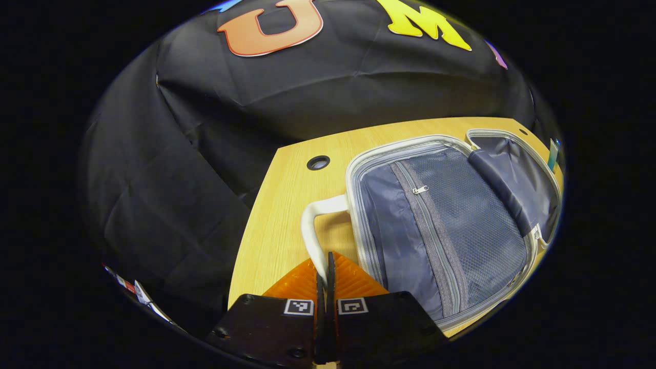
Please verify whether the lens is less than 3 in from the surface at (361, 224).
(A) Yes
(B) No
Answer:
B
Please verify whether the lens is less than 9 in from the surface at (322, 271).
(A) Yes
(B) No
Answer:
A
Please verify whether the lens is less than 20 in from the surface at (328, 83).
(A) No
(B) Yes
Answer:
B
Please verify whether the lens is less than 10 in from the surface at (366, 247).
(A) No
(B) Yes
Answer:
B
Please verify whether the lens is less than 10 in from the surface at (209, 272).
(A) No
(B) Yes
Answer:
A
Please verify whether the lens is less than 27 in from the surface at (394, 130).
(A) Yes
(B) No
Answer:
A
